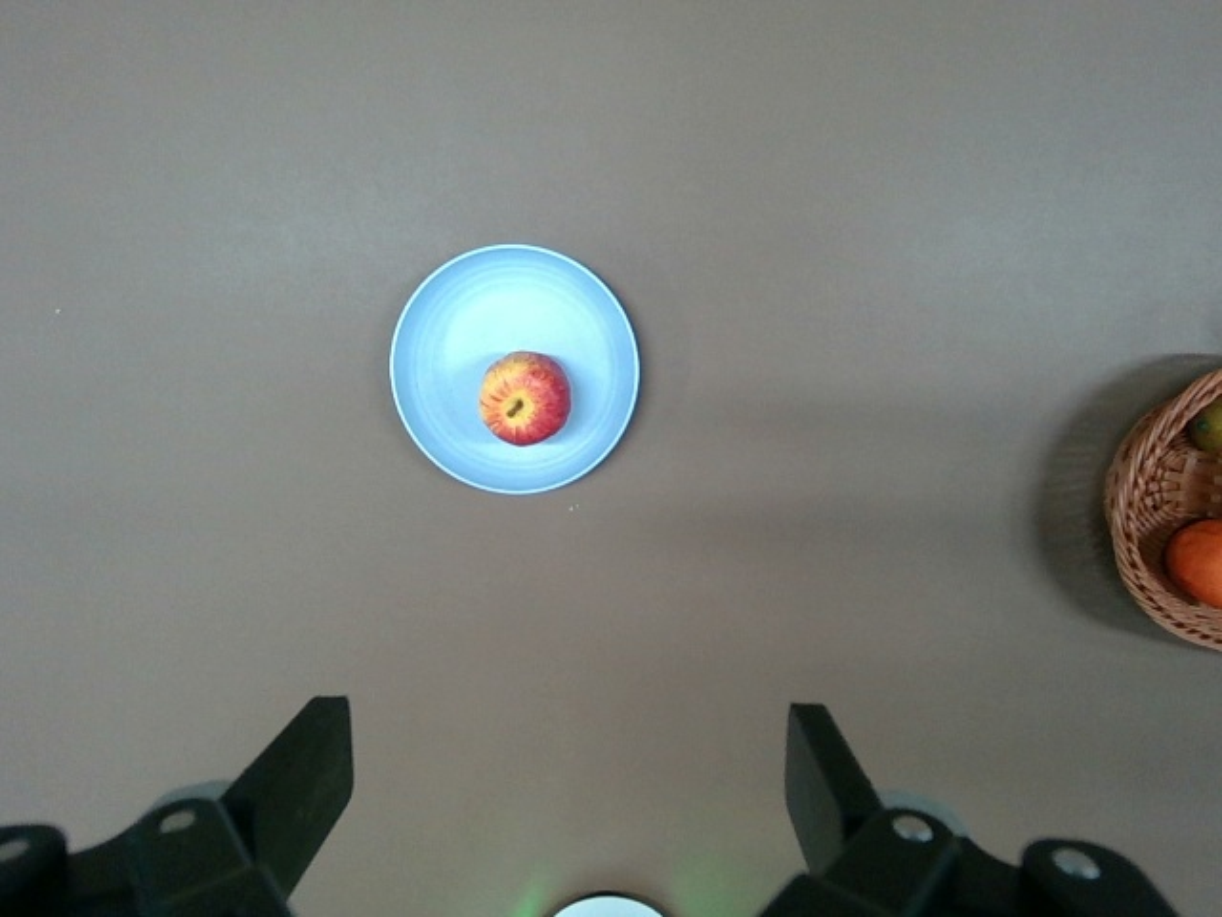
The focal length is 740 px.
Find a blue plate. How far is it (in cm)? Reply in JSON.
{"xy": [499, 300], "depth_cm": 59.8}
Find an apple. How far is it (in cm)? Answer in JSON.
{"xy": [524, 392], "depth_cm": 55.6}
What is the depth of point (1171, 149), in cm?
58.4
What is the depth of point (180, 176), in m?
0.587
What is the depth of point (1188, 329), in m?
0.610
